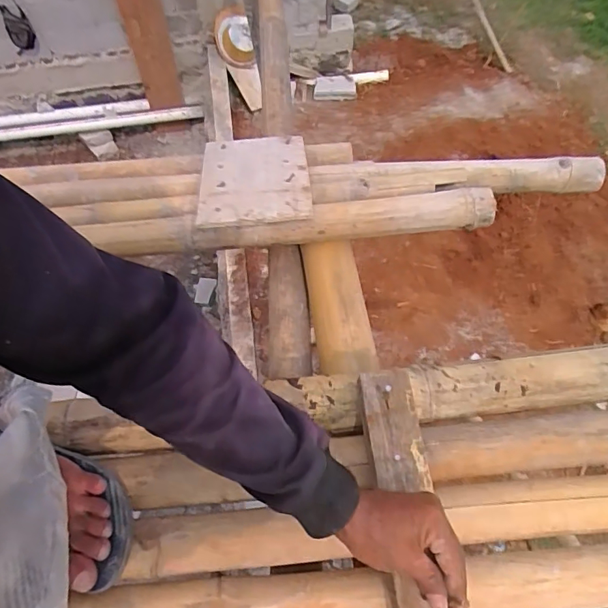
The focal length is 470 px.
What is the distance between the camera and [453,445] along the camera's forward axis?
544mm

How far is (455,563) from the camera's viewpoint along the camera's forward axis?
1.281ft

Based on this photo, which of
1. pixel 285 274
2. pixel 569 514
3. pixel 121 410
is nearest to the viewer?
pixel 121 410

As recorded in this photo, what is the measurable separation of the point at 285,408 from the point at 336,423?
0.165 meters

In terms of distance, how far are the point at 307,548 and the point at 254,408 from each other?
0.208 meters

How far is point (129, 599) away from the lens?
18.65 inches

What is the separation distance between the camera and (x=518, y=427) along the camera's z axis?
569 millimetres

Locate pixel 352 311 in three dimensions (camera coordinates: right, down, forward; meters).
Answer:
(0.069, 0.010, 0.688)

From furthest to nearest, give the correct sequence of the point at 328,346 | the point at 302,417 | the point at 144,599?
the point at 328,346 > the point at 144,599 > the point at 302,417

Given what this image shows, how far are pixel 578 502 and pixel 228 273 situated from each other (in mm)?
2535

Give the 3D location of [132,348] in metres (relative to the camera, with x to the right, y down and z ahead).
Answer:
(-0.118, 0.030, 0.316)

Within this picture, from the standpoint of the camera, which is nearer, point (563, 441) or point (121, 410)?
point (121, 410)

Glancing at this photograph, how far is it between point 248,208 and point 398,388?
34.8 cm

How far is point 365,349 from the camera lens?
0.677 m

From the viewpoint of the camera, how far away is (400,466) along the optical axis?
1.622 feet

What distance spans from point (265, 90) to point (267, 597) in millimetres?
894

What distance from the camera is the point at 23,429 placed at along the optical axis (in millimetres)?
189

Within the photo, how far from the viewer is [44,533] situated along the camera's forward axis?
0.620 feet

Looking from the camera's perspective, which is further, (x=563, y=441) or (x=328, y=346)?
(x=328, y=346)

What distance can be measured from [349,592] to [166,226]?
545mm

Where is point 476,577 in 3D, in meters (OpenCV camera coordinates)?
(0.175, 0.279, 0.492)

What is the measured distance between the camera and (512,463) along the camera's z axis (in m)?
0.545

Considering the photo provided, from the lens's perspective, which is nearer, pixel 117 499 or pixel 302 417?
pixel 302 417
